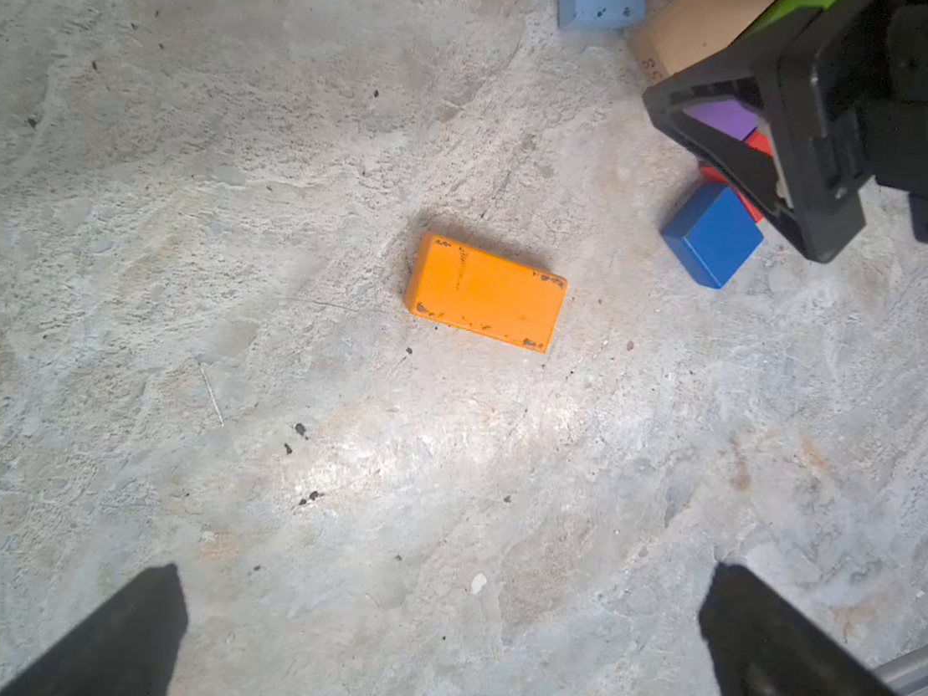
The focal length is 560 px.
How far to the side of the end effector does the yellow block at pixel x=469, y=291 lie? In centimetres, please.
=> Right 1.1 cm.
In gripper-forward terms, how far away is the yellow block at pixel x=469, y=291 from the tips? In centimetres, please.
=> 12.2 cm.
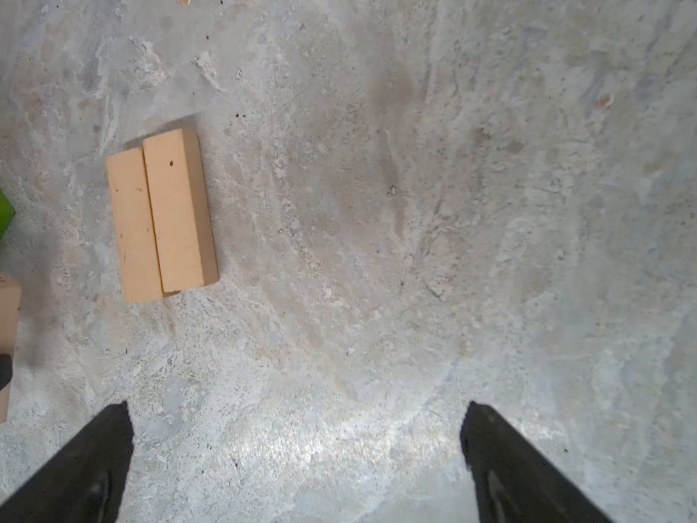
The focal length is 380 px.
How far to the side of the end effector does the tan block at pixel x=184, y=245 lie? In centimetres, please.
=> Left 5.4 cm.
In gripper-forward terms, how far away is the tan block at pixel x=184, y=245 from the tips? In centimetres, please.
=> 10.1 cm.
